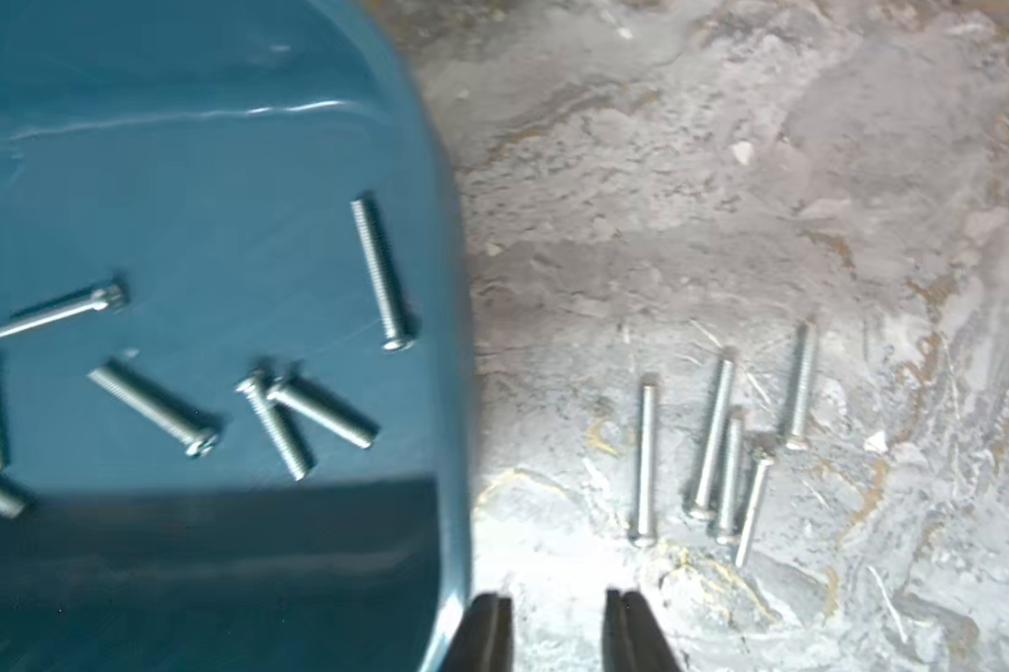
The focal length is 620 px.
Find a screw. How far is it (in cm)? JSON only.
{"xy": [197, 438], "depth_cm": 19.3}
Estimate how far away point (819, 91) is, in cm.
17.5
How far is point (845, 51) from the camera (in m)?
0.174
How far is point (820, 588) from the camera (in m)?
0.181
